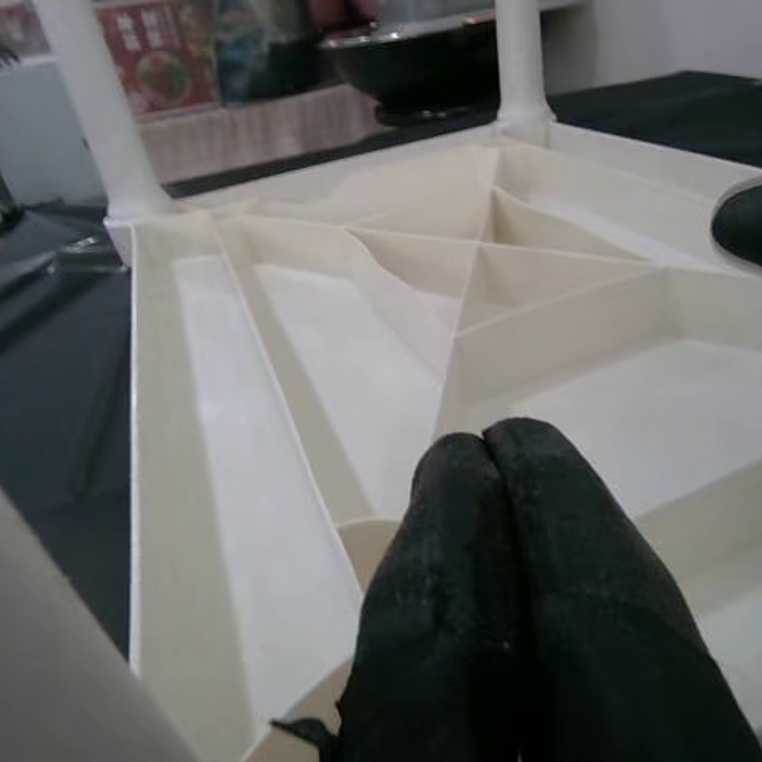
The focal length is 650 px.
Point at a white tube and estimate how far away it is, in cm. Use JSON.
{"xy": [84, 86], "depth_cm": 42.9}
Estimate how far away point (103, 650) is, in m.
0.08
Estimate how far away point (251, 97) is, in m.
1.21
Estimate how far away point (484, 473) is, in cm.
7.9
